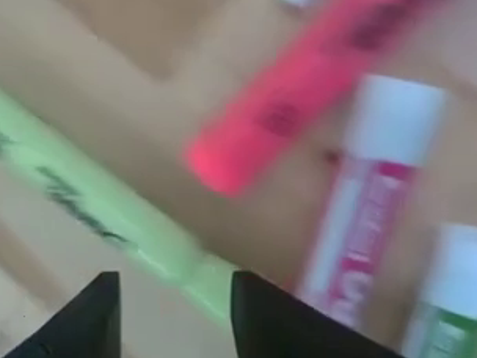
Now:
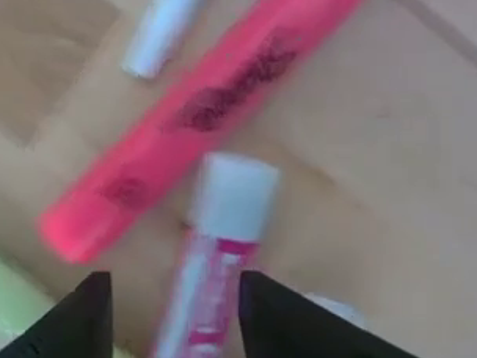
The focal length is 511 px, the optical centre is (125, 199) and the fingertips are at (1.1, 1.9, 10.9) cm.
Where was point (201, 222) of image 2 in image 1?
[357, 147]
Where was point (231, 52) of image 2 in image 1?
out of view
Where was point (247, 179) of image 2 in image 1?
[409, 100]
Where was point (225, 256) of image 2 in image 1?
[385, 180]
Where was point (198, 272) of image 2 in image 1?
[354, 198]
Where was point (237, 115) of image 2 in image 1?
[401, 33]
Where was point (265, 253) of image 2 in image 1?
[424, 180]
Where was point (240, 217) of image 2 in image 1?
[402, 140]
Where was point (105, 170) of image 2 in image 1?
[258, 95]
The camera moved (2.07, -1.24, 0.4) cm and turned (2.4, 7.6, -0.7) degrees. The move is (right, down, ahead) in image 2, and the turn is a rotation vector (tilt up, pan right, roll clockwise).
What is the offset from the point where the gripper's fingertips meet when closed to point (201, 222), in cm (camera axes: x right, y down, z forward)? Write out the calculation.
In image 1: (357, 147)
Lens distortion: small
With the camera's turn undone = (357, 147) rotated by (-2.4, -7.6, 0.7) degrees = (279, 173)
Shift in x = 279 − 201 = 78 px
Pixels from centre = 279 − 125 = 154 px
Depth = (focal length × move right − pixels from centre × move ahead) / shift = (511 × 2.07 − 154 × 0.4) / 78 = (1057.77 − 61.6) / 78 = 996.17 / 78 = 12.8 cm
Right of the camera = (x − centre x) × depth / focal length = (201 − 125) × 12.8 / 511 = 1.9 cm
Down from the camera = (y − centre y) × depth / focal length = (222 − 199) × 12.8 / 511 = 0.6 cm
From the fingertips = (right, down, depth) − fingertips = (1.9, 0.6, 12.8) − (1.1, 1.9, 10.9) = (0.8, -1.3, 1.9) cm
Would the fingertips close on that exact spot? no
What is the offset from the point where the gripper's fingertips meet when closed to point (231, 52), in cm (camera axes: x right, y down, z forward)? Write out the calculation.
In image 1: out of view, so can't triangulate
Estimated depth ≈ 11.4 cm
Right of the camera = (x − centre x) × depth / focal length = (231 − 125) × 11.4 / 511 = 2.4 cm
Down from the camera = (y − centre y) × depth / focal length = (52 − 199) × 11.4 / 511 = -3.3 cm
From the fingertips = (right, down, depth) − fingertips = (2.4, -3.3, 11.4) − (1.1, 1.9, 10.9) = (1.3, -5.2, 0.5) cm
Would the fingertips close on that exact spot? no
